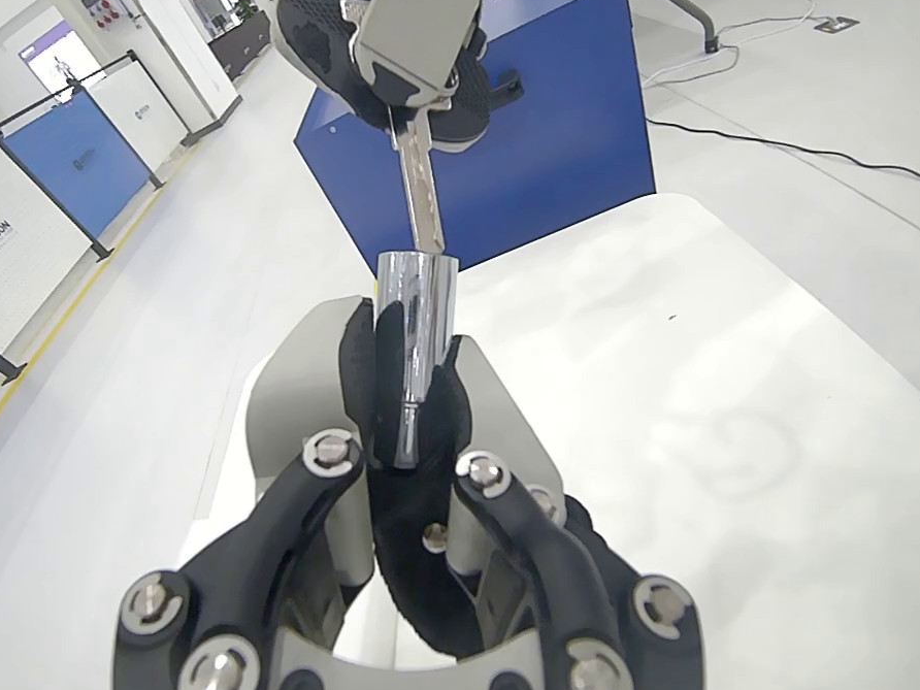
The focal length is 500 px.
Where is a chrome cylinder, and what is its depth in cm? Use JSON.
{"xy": [420, 284], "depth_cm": 12.0}
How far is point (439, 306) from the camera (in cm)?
12.0
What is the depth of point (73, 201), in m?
3.943
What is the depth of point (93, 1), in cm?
459.7
